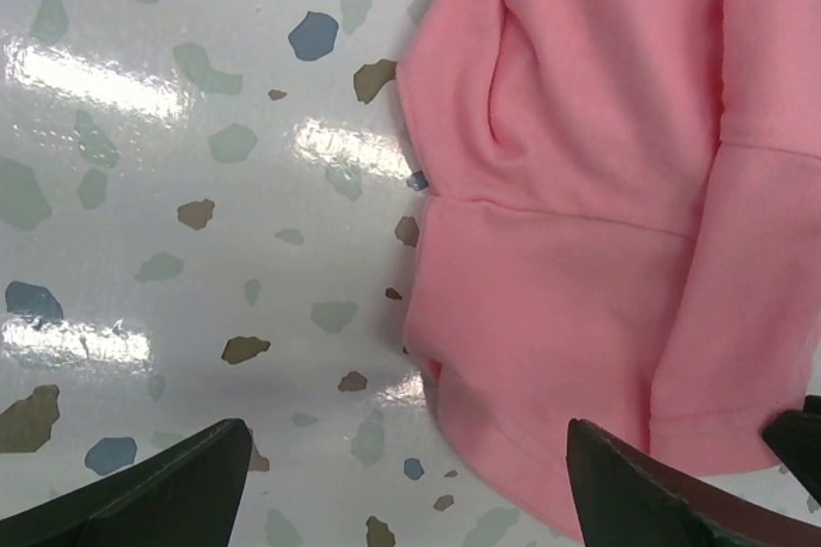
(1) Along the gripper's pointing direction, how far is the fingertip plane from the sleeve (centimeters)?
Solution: about 5.4 centimetres
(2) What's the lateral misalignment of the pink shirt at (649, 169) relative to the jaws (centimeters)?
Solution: right: 7.8 centimetres
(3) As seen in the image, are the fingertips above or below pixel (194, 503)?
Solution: above
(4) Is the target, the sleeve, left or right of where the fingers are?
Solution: right
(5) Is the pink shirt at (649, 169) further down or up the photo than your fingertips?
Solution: up
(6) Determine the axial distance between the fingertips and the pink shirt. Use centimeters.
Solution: about 7.8 centimetres
